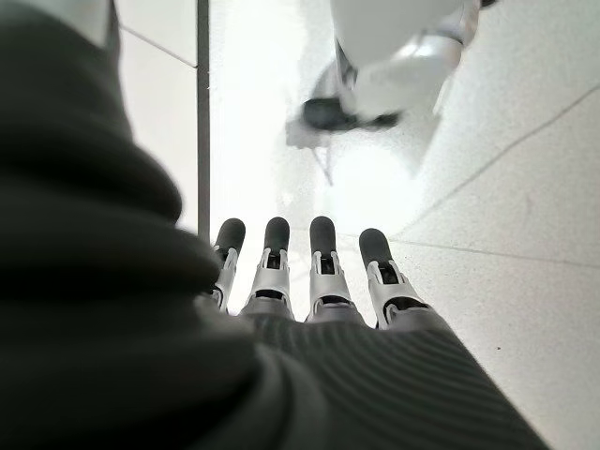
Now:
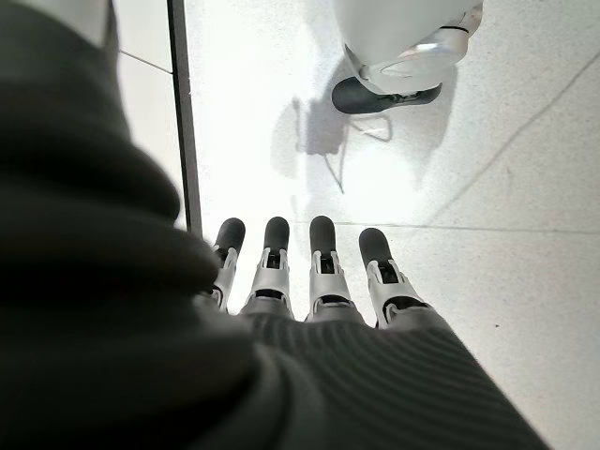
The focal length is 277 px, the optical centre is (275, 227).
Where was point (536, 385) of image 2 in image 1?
[529, 407]
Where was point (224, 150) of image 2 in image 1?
[240, 151]
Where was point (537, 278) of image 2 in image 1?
[543, 306]
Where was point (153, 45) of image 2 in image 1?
[181, 39]
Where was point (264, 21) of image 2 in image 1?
[295, 22]
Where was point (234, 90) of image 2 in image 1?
[257, 90]
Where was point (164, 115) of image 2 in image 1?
[186, 112]
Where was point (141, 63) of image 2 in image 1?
[169, 57]
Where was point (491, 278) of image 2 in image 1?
[499, 303]
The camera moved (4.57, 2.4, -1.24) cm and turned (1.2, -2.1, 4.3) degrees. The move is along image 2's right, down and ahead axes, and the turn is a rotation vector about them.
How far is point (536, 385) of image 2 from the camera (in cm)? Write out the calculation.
In image 1: (529, 407)
Lens distortion: too large to triangulate
Depth by eye: about 50.1 cm
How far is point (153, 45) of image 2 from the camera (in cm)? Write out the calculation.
In image 1: (181, 39)
Lens distortion: small
Corrected for the turn = (181, 39) rotated by (-1.2, 2.1, -4.3) degrees = (180, 57)
Parallax in x = 180 - 153 = 27 px
Pixels from centre = 180 - 275 = -95 px
Depth = (focal length * move right - pixels from centre * move ahead) / parallax = (277 * 4.57 - (-95) * (-1.24)) / 27 = (1265.89 - 117.8) / 27 = 1148.09 / 27 = 42.5 cm
